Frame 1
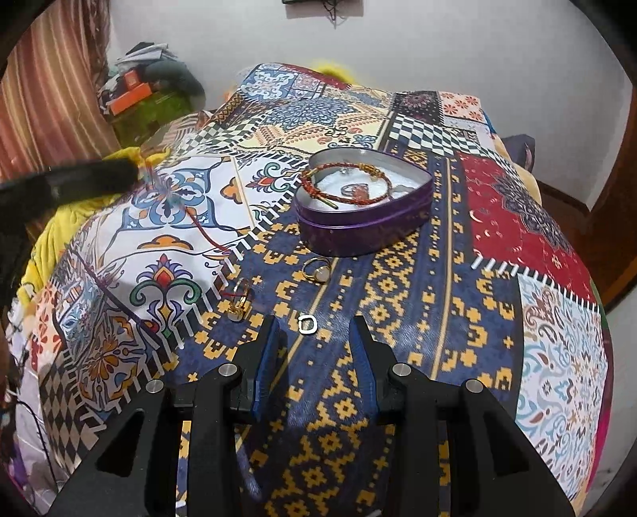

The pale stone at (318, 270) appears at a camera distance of 6.0 inches.
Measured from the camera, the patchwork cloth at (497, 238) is 5.7 inches away.
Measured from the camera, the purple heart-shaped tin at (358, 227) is 5.5 inches away.
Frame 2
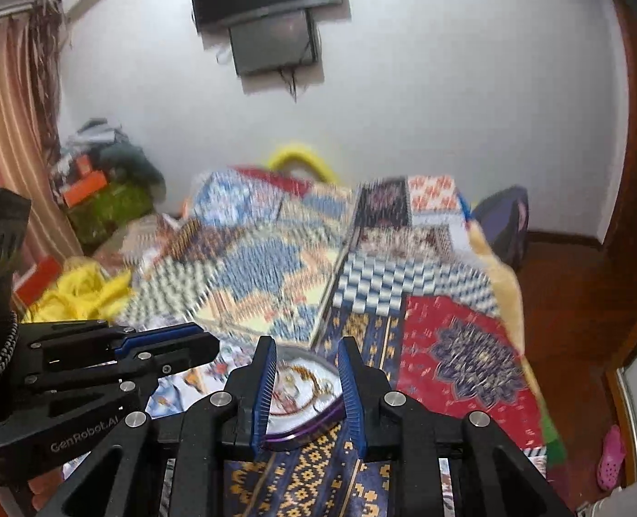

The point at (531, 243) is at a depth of 54.4 inches.
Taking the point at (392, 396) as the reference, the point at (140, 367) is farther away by 0.9 inches.
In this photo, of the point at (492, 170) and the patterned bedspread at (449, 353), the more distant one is the point at (492, 170).
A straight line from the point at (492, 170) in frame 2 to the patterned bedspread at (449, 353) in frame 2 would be 54.3 inches long.
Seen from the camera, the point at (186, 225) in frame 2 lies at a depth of 23.6 inches.
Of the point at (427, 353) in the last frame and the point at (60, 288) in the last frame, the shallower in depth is the point at (427, 353) in the last frame.
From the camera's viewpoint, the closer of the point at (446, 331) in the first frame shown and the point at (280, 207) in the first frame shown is the point at (446, 331) in the first frame shown.
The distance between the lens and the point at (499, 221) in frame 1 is 6.1 inches.
